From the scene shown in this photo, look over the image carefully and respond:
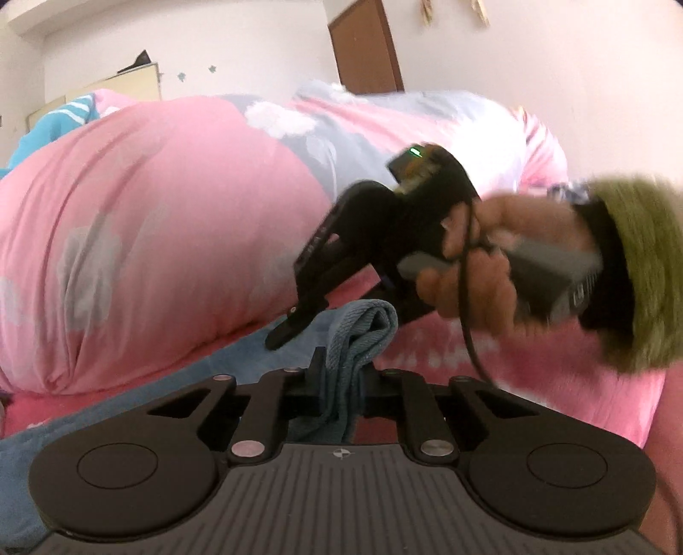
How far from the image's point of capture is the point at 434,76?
1.677 metres

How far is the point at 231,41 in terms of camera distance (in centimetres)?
201.6

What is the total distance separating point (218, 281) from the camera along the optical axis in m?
0.268

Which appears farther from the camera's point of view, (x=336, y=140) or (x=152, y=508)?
(x=336, y=140)

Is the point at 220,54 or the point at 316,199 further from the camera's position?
the point at 220,54

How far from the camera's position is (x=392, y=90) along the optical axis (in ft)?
6.798

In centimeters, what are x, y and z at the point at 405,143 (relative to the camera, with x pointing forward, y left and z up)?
(42.0, -8.6, 19.7)

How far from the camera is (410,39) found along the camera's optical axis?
5.496 ft

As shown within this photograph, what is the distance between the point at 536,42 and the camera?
3.257ft

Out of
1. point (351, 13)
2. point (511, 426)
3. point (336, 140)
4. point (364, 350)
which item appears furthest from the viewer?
point (351, 13)

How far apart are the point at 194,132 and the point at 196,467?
0.340 m

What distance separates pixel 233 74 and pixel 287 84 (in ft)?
1.628

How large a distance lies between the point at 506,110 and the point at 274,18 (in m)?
2.700

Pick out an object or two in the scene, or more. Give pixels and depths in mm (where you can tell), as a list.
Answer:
- blue-grey knitted garment [363,325]: 118 mm
- fuzzy green sleeve [640,273]
- big pink duvet [150,235]: 236 mm

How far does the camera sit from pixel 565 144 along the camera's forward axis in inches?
45.47

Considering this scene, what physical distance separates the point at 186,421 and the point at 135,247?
0.741 feet

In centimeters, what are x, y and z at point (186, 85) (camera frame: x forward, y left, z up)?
(199.1, 129.0, 159.7)

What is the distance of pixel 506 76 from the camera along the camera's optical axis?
1254 millimetres
